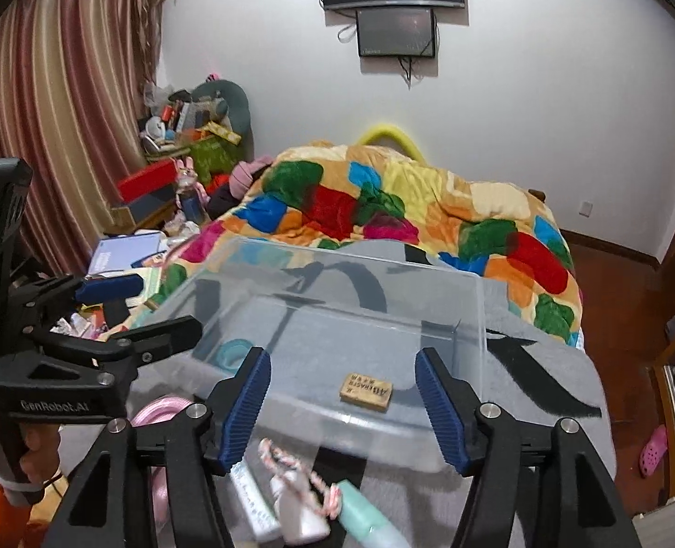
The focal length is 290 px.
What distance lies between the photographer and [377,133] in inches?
59.22

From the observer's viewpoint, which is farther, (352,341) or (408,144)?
(408,144)

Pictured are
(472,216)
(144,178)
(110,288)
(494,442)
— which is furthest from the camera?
(144,178)

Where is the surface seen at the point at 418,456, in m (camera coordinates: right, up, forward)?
(0.052, -0.118, 0.155)

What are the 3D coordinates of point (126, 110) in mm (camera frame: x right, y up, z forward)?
(-1377, 1087, 1278)

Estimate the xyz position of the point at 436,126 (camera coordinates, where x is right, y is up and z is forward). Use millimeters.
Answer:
(546, 822, 1386)

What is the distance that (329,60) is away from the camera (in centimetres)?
130.5

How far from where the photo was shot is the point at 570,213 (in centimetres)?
135.8

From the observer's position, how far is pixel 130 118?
1.335m

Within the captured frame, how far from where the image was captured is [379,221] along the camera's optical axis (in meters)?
0.720

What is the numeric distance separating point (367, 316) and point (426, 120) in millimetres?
1478

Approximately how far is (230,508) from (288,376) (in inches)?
5.16

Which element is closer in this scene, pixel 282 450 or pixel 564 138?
pixel 282 450

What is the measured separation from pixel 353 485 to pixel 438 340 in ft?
0.535

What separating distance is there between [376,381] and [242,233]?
0.528 m

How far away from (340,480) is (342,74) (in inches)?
68.14

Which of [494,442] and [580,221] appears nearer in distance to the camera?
[494,442]

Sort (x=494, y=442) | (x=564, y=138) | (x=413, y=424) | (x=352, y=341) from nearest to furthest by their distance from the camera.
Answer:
(x=494, y=442), (x=413, y=424), (x=352, y=341), (x=564, y=138)

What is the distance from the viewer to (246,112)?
5.063 feet

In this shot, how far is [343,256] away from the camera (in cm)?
27.1

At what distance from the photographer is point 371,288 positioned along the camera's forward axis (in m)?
0.283

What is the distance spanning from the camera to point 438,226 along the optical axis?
71.8cm

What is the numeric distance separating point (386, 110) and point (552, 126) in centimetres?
96.7
